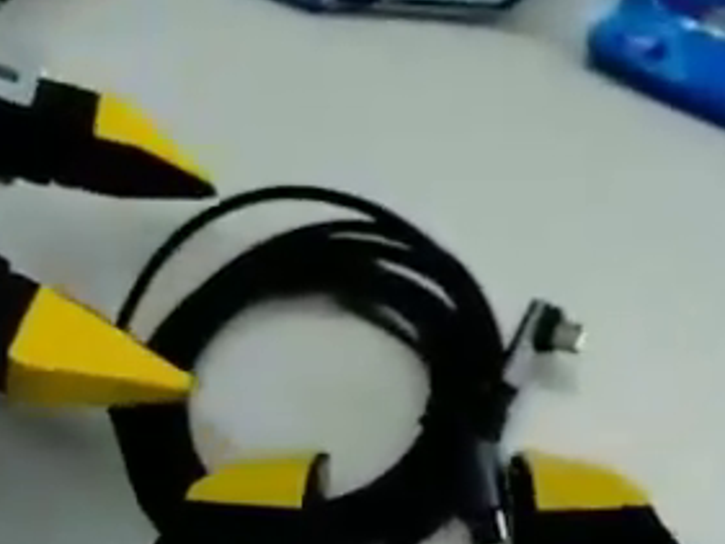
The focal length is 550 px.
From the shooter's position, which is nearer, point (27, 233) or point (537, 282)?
point (537, 282)

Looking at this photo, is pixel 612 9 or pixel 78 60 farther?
pixel 78 60

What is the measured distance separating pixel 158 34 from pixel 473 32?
190mm

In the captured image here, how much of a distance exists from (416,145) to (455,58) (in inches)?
2.12

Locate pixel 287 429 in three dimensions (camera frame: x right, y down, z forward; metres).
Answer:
(-0.021, 0.043, 0.145)

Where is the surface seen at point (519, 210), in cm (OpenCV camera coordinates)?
(5.0, -1.9, 16.8)

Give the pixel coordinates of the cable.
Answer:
(318, 362)

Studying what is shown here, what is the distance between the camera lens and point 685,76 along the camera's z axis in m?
0.169

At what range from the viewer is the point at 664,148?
16.8cm

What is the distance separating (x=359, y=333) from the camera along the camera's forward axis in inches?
6.15

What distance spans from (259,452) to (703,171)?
16.7cm

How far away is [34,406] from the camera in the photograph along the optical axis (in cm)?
16.6

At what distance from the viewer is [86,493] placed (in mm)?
145

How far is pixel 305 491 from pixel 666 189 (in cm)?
14.4

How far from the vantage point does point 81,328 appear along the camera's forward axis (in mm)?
117

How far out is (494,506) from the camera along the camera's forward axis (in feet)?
0.351

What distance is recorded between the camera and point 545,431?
0.425 ft
